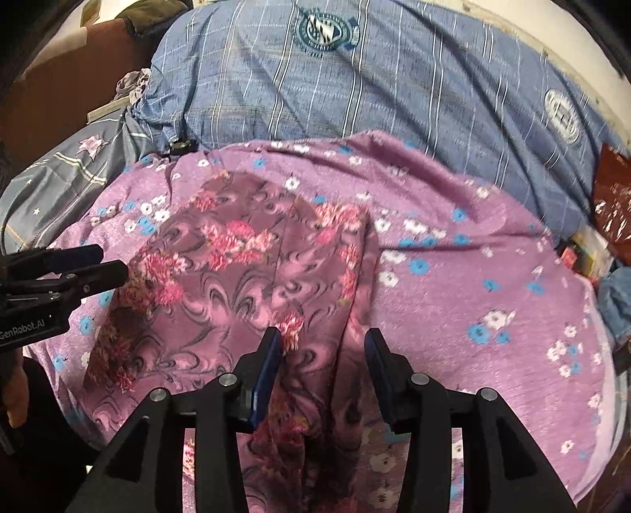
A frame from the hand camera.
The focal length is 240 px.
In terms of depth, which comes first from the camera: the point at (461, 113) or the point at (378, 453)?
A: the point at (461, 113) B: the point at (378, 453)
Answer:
B: the point at (378, 453)
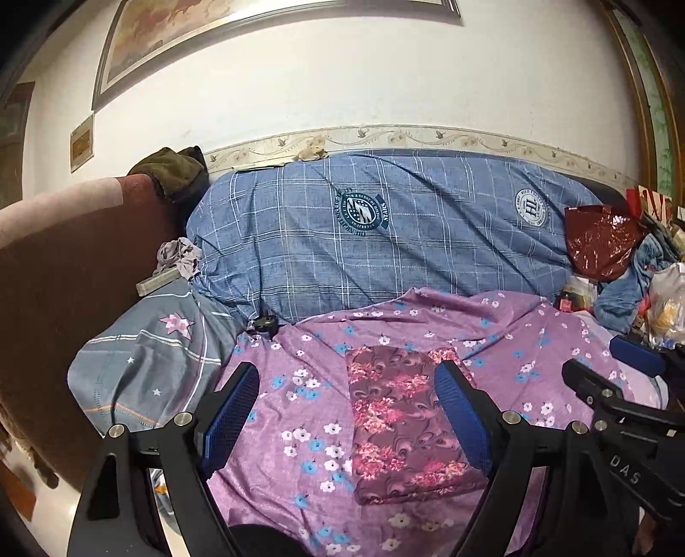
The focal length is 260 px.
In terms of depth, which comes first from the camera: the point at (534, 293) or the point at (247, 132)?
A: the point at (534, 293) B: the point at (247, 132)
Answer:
A: the point at (534, 293)
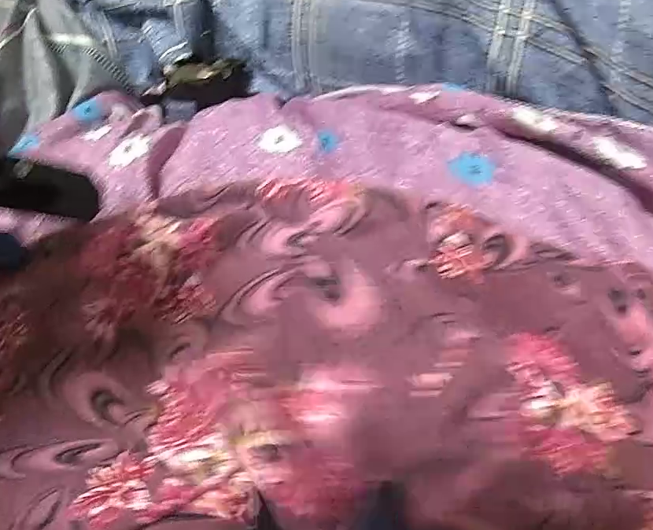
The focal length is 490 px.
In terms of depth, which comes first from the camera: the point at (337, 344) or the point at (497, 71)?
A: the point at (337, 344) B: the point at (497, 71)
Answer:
A: the point at (337, 344)
